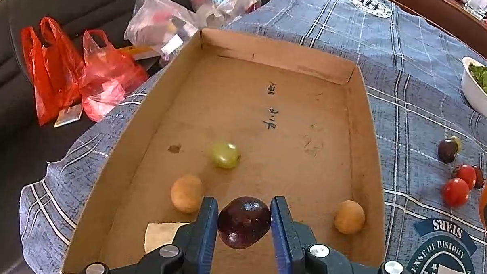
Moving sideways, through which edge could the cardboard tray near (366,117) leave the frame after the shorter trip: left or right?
Right
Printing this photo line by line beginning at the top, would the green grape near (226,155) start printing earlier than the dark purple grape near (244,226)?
Yes
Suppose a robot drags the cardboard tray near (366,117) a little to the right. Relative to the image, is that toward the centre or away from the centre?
Away from the centre
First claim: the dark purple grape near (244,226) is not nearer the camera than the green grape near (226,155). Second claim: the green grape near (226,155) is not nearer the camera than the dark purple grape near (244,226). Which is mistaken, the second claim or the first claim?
The first claim
